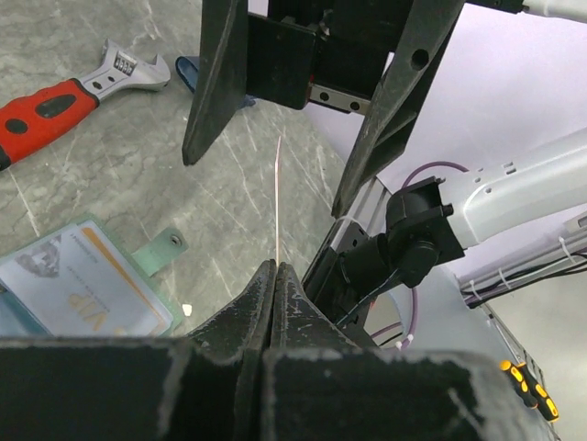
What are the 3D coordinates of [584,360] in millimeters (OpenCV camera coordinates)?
(672, 323, 896)

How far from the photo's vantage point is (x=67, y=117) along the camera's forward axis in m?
0.31

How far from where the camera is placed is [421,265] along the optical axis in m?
0.39

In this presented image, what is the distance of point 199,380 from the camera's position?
1.65 inches

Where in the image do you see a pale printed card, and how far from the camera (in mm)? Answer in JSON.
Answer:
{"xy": [78, 294], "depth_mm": 244}

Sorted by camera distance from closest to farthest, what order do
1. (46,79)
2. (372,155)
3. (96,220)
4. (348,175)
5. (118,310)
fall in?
(348,175)
(372,155)
(118,310)
(96,220)
(46,79)

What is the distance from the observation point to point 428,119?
25.56 inches

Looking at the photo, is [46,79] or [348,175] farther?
[46,79]

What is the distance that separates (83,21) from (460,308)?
686 mm

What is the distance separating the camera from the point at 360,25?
8.01 inches

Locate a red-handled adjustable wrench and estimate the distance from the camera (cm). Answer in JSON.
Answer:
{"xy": [27, 114], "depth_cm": 28.2}

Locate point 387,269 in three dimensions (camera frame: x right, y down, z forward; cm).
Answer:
(10.2, 5.3, 42.9)

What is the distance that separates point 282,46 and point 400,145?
0.289 ft

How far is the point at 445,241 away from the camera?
0.39 meters

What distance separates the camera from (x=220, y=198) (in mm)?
403

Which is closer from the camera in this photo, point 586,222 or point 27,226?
point 27,226

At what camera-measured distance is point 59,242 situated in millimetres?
251

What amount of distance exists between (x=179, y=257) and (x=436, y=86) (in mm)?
495

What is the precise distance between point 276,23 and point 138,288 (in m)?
0.19
